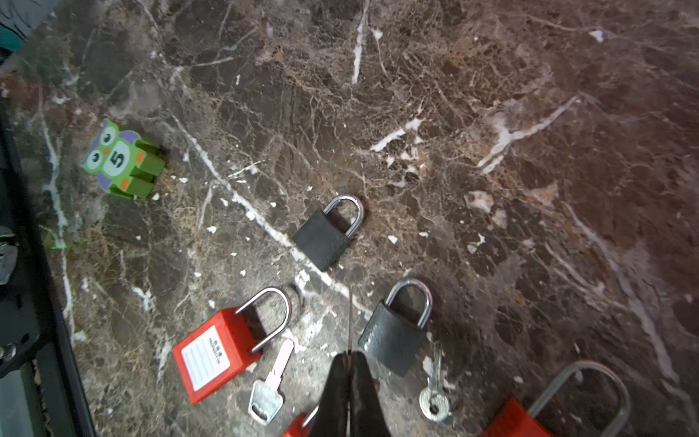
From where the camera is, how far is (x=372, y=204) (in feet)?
0.568

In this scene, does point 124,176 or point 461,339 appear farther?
point 124,176

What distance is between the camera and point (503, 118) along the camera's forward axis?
0.161 metres

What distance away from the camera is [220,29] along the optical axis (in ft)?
0.774

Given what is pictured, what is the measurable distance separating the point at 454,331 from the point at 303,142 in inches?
6.42

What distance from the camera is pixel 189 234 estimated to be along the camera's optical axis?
206mm

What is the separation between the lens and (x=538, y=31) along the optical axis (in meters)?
0.165

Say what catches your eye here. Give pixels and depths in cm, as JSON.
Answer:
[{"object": "small key", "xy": [434, 401], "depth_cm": 14.3}, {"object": "black padlock", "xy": [395, 335], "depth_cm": 14.4}]

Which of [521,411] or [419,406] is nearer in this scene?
[521,411]

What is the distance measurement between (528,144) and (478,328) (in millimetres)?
111

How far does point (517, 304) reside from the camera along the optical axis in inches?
5.62

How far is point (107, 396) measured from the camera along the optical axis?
0.200 meters

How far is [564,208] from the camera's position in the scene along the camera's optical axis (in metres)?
0.145

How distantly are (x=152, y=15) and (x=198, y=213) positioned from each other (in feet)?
0.736

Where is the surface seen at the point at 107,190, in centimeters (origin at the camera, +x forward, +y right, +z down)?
(21.2, -20.6, -2.8)

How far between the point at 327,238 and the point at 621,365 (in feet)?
0.559

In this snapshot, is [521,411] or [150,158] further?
[150,158]

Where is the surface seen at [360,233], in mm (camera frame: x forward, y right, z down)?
(172, 9, 6)
